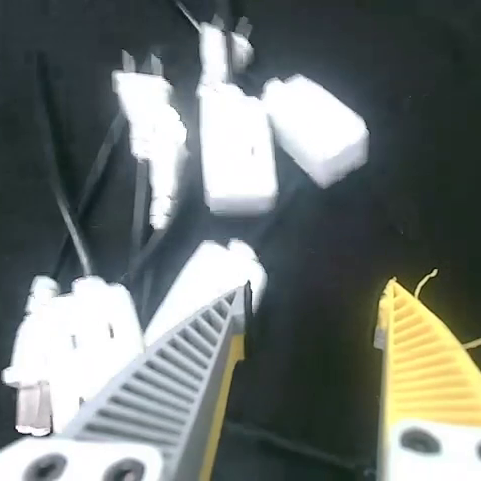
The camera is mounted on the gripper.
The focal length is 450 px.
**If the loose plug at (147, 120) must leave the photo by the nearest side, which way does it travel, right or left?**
left

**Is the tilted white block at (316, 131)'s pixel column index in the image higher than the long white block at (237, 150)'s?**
yes

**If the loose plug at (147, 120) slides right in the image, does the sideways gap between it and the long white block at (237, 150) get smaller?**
yes

